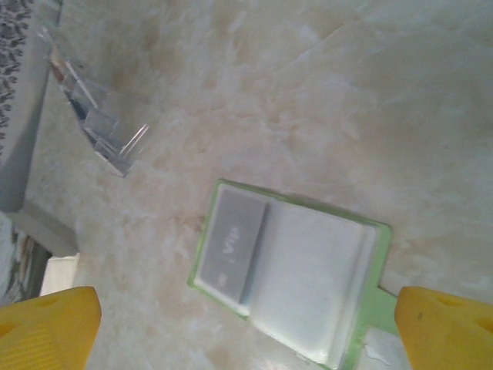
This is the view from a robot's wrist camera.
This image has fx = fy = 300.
Q1. How far does the hand need to go straight ahead to be even with the grey credit card marked Vip?
A1. Something like 5.9 in.

Q2. My fingers vs the grey credit card marked Vip: how far apart, left to right?
A2. Estimate: 0.3 in to the left.

